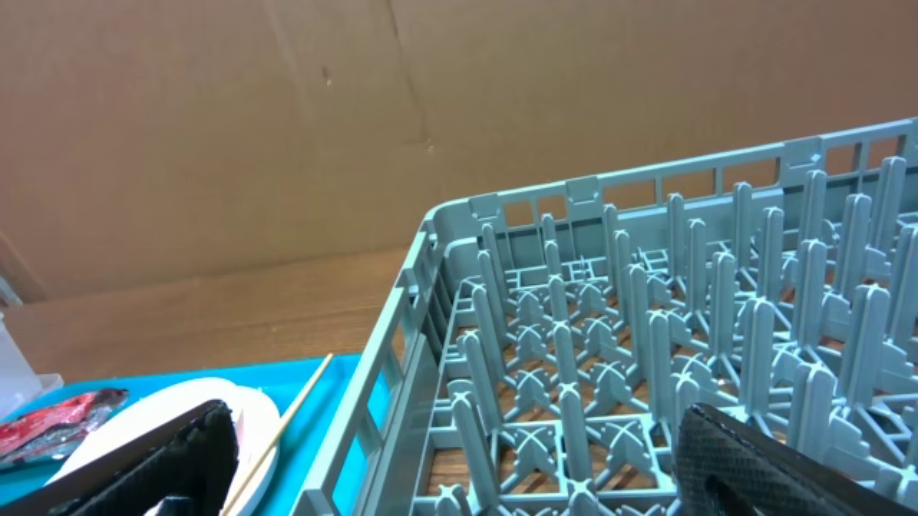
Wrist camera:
**From the camera's view, does the chopstick at (317, 374) add to the count of things on the gripper's right side?**
No

**If the right half of the photo were blacked out, could you still see the part of the grey dish rack at (725, 300)?**
No

